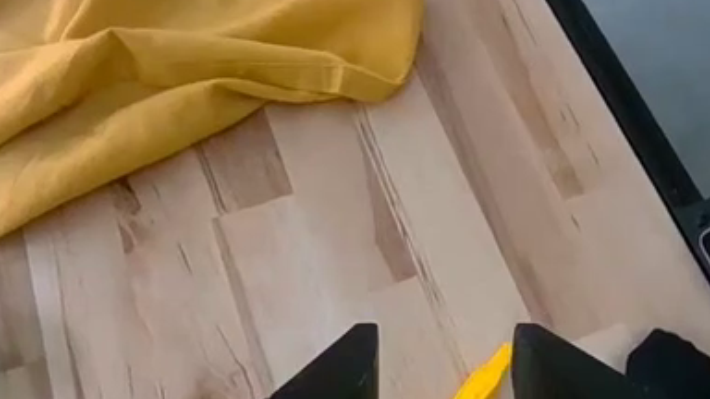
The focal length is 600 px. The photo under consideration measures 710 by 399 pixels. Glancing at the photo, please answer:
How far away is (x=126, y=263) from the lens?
300 millimetres

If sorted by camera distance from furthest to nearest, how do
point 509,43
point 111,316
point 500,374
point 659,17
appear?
point 659,17 > point 509,43 > point 111,316 > point 500,374

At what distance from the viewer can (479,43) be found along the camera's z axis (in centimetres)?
35.8

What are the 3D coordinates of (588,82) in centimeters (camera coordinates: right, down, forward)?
(13.6, -6.8, 34.5)

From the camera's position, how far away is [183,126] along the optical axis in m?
0.315

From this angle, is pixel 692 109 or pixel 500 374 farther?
pixel 692 109

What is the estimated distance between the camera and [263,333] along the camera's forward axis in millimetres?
283

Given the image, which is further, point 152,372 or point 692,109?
point 692,109

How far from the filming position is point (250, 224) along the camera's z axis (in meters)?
0.308

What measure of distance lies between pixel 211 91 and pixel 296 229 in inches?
3.30

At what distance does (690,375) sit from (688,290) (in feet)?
0.175

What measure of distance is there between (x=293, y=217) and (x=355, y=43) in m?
0.104

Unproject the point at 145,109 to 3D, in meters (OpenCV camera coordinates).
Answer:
(-0.105, -0.044, 0.316)

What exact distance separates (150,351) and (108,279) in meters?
0.043

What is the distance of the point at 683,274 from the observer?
0.293 metres

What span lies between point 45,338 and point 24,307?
0.019 metres

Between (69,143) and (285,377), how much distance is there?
159 mm

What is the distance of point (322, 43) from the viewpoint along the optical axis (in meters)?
0.340

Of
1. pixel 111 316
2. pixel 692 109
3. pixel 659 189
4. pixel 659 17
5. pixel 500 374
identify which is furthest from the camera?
pixel 659 17

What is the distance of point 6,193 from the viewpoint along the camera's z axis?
0.302 m

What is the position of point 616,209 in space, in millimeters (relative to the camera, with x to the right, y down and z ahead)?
(140, 5, 310)

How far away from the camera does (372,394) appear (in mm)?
87

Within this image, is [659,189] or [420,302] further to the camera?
[659,189]
